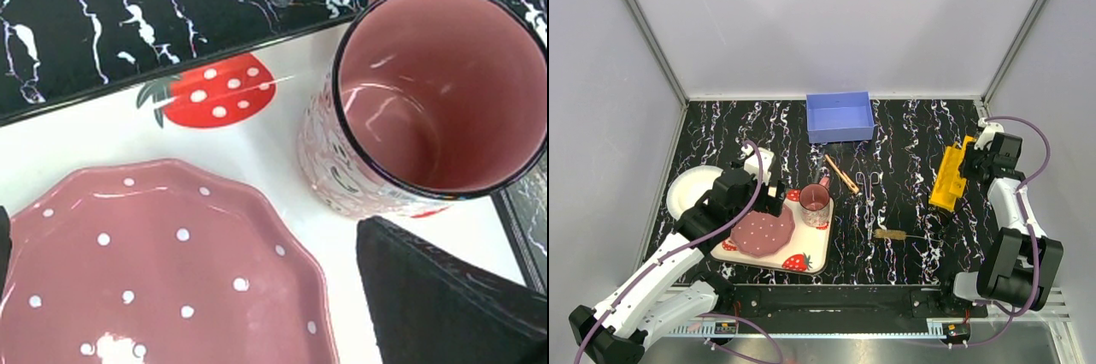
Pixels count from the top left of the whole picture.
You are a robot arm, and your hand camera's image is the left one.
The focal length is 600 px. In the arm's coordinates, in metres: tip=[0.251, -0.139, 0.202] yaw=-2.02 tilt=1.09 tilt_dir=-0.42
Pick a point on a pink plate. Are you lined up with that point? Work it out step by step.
Pink plate: pixel (161, 313)
Where the gripper would land, going straight down: (204, 258)
Gap right in the image ≈ -0.022 m
Gap up in the image ≈ -0.030 m
Image right, in the arm's axes = (cos(yaw), sin(yaw)) = (cos(-2.02), sin(-2.02)) = (-0.434, -0.901)
Image up, in the arm's axes = (-sin(yaw), cos(yaw)) = (0.901, -0.434)
Move = gap right × image right + gap up × image up = -0.022 × (-0.434, -0.901) + (-0.030) × (0.901, -0.434) = (-0.017, 0.033) m
New position = tip + move = (0.251, -0.139) + (-0.017, 0.033) = (0.234, -0.106) m
Length of the move = √((-0.017)² + 0.033²) = 0.037 m
Lined up (within 0.02 m)? 0.037 ≥ 0.02, so no
